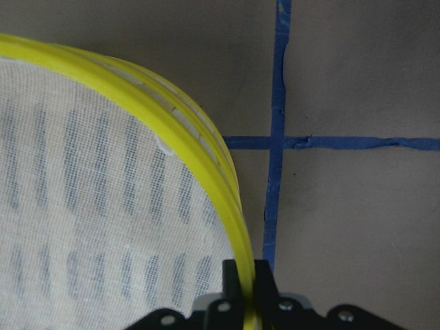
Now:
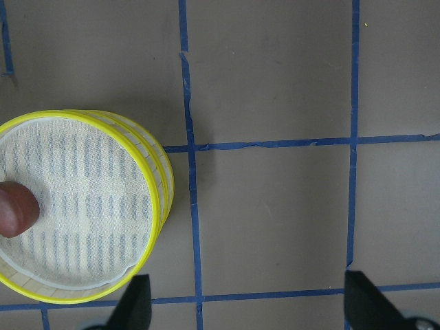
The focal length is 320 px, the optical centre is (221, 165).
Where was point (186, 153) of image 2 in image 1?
[266, 152]
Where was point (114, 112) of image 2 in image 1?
[131, 61]
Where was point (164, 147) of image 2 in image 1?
[226, 138]
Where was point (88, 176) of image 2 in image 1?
[74, 208]
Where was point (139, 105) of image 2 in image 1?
[184, 50]
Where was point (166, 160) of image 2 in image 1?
[231, 164]
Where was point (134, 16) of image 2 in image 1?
out of view
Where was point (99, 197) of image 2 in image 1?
[99, 257]
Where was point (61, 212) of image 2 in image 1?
[10, 284]
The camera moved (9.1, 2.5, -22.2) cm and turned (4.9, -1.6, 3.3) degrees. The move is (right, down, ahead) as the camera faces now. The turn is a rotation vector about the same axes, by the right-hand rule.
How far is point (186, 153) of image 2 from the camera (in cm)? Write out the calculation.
Same point in image 1: (266, 152)
Lens distortion: small
Without the rotation = (266, 152) rotated by (-4.9, 1.6, -3.3) degrees = (275, 177)
Shift in x = 275 - 186 = 89 px
Pixels from centre = 275 - 221 = 54 px
Depth = (focal length * move right - pixels from centre * move ahead) / shift = (320 * 9.1 - 54 * (-22.2)) / 89 = (2912 - (-1198.8)) / 89 = 4110.8 / 89 = 46.2 cm
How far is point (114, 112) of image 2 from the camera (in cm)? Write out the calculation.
Same point in image 1: (131, 61)
Lens distortion: small
Without the rotation = (131, 61) rotated by (-4.9, 1.6, -3.3) degrees = (138, 96)
Shift in x = 138 - 114 = 24 px
Pixels from centre = 138 - 221 = -83 px
Depth = (focal length * move right - pixels from centre * move ahead) / shift = (320 * 9.1 - (-83) * (-22.2)) / 24 = (2912 - 1842.6) / 24 = 1069.4 / 24 = 44.6 cm
